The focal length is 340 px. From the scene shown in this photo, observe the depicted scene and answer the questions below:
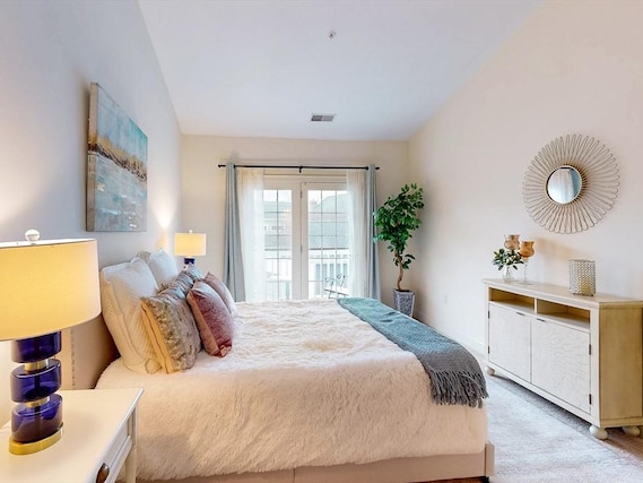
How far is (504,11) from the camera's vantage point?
292 centimetres

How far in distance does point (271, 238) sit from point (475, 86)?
3048mm

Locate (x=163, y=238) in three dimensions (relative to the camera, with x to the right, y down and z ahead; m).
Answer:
(-1.61, -0.04, 3.42)

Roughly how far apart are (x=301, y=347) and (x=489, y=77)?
10.7 feet

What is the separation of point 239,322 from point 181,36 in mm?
2520

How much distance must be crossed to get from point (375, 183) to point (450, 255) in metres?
1.49

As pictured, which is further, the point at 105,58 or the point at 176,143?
the point at 176,143

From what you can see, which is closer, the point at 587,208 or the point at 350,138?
the point at 587,208

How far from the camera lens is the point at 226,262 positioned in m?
4.49

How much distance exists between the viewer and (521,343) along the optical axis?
2716mm

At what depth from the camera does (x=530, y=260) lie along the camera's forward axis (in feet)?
10.1

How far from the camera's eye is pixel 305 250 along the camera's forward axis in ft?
15.9

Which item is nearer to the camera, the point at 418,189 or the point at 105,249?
the point at 105,249

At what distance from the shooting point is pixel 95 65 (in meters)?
1.88

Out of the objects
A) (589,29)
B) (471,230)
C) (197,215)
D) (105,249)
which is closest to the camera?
(105,249)

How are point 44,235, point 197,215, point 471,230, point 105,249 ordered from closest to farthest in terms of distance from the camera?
1. point 44,235
2. point 105,249
3. point 471,230
4. point 197,215

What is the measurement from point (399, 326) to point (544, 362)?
116 cm

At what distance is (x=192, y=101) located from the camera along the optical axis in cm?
384

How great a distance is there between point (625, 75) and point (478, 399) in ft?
7.56

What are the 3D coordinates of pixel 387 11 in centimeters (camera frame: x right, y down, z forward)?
(54, -190, 282)

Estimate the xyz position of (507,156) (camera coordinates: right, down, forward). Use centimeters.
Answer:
(177, -81, 328)

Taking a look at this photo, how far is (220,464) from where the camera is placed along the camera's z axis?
1.49 metres

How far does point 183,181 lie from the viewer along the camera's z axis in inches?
178
